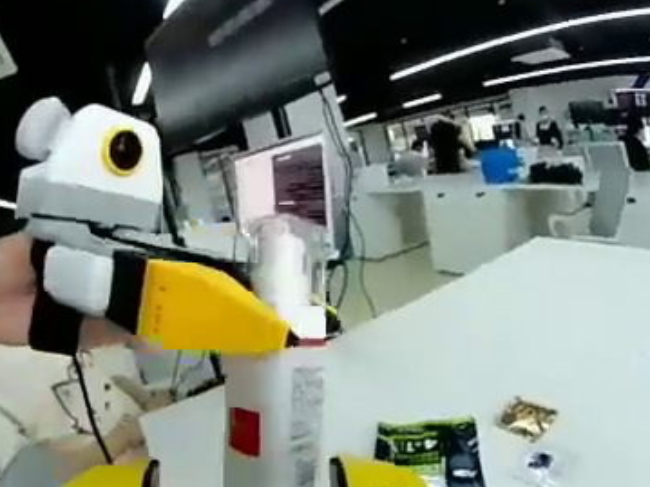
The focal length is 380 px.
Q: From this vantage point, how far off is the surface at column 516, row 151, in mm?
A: 2521 millimeters
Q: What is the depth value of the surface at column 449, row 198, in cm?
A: 285.5 centimeters
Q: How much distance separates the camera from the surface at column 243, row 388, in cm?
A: 11.0 centimeters
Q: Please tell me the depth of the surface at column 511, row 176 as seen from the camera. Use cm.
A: 253.5 centimeters
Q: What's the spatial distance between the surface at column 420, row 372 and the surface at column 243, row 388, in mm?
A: 462 millimeters
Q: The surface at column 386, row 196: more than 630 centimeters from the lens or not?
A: No
